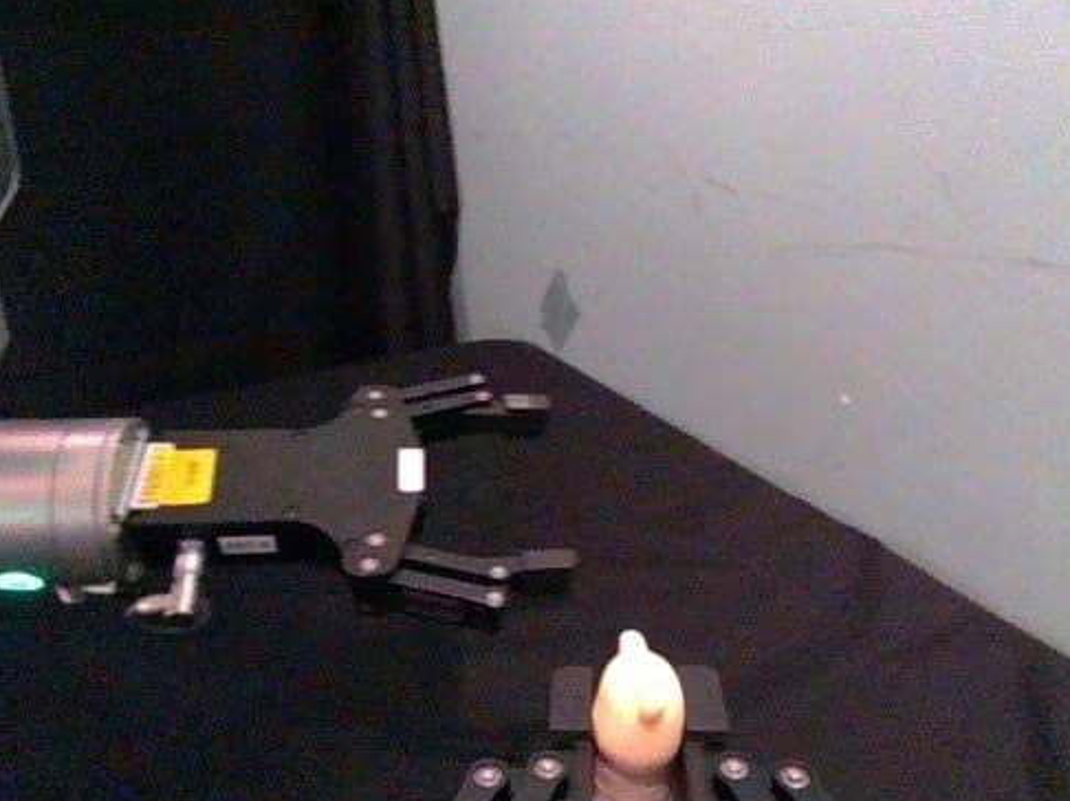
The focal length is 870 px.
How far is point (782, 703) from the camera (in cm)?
38.7
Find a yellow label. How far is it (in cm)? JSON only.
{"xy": [181, 478], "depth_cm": 29.5}
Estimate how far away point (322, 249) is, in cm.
90.2
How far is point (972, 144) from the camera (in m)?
0.400
